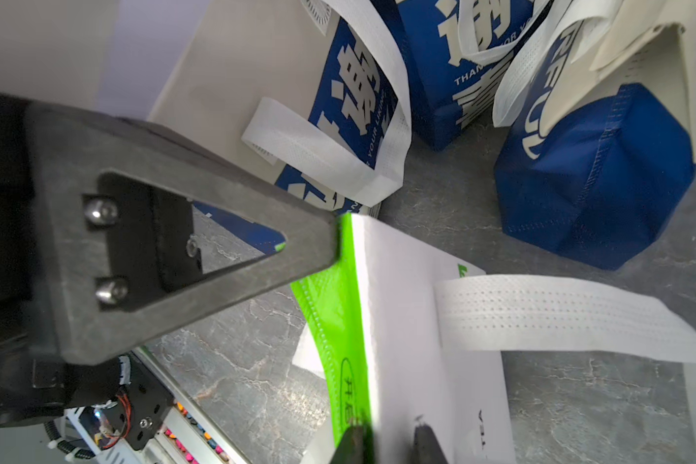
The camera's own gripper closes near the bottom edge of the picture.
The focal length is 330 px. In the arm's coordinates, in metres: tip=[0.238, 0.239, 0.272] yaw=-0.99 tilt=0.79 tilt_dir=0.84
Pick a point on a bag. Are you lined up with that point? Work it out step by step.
Bag: pixel (610, 133)
Going straight down, the gripper lands at: (387, 448)
Error right in the image ≈ 0.120 m
Error up in the image ≈ 0.157 m
Image right, in the arm's axes = (cos(yaw), sin(yaw)) = (cos(-0.99), sin(-0.99)) = (0.549, -0.836)
Image up, in the arm's axes = (-sin(yaw), cos(yaw)) = (0.836, 0.549)
Move = error right * image right + error up * image up = 0.120 * (0.549, -0.836) + 0.157 * (0.836, 0.549) = (0.197, -0.014) m
New position = tip + move = (0.238, 0.239) + (0.197, -0.014) = (0.435, 0.225) m
Distance to move = sqrt(0.197^2 + (-0.014)^2) = 0.197 m
Lined up (within 0.02 m)? 0.197 >= 0.02, so no
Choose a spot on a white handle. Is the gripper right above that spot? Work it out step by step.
White handle: pixel (282, 133)
Going straight down, the gripper lands at: (387, 448)
Error right in the image ≈ -0.071 m
Error up in the image ≈ 0.139 m
Image right, in the arm's axes = (cos(yaw), sin(yaw)) = (cos(-0.99), sin(-0.99)) = (0.549, -0.836)
Image up, in the arm's axes = (-sin(yaw), cos(yaw)) = (0.836, 0.549)
Move = error right * image right + error up * image up = -0.071 * (0.549, -0.836) + 0.139 * (0.836, 0.549) = (0.077, 0.136) m
New position = tip + move = (0.238, 0.239) + (0.077, 0.136) = (0.315, 0.375) m
Distance to move = sqrt(0.077^2 + 0.136^2) = 0.156 m
Lined up (within 0.02 m)? 0.156 >= 0.02, so no
